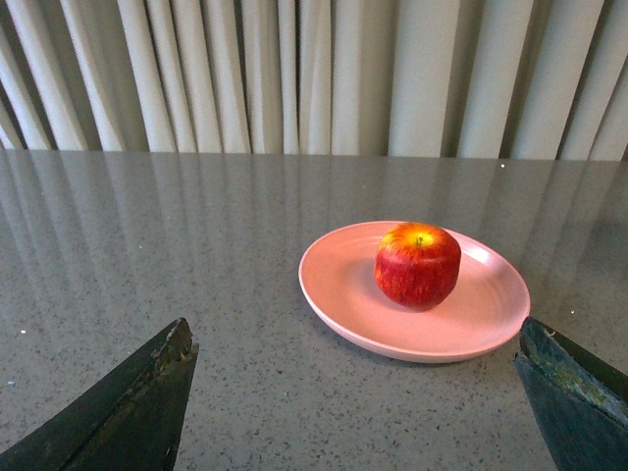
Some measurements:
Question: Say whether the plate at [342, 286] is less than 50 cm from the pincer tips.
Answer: yes

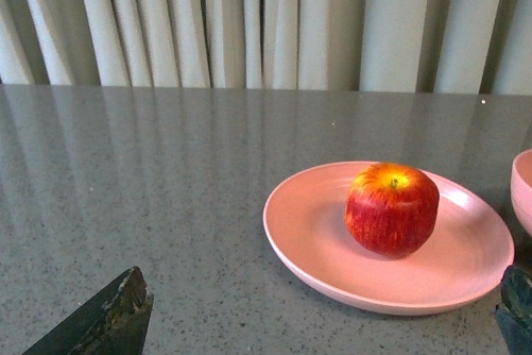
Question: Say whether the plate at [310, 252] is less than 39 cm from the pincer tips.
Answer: yes

